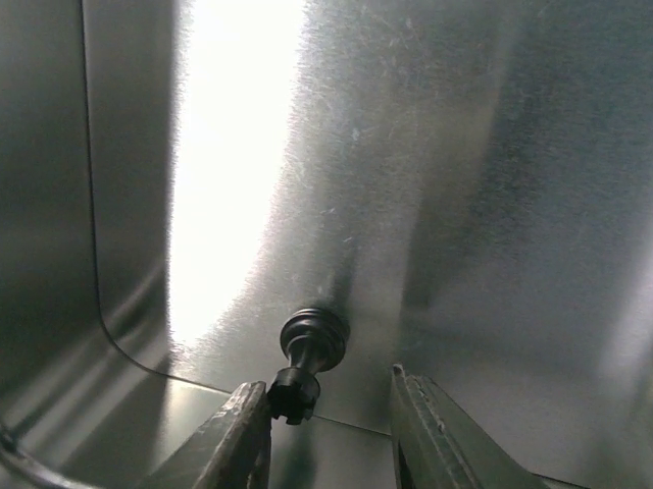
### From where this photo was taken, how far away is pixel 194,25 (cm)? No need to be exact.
Close to 9 centimeters.

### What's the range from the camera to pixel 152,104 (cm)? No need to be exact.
Its depth is about 10 centimeters.

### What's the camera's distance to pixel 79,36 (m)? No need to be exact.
Roughly 0.10 meters from the viewpoint.

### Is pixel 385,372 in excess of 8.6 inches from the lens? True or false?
false

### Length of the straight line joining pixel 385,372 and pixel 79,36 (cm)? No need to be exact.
roughly 11 centimeters

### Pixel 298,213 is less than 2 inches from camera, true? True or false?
false

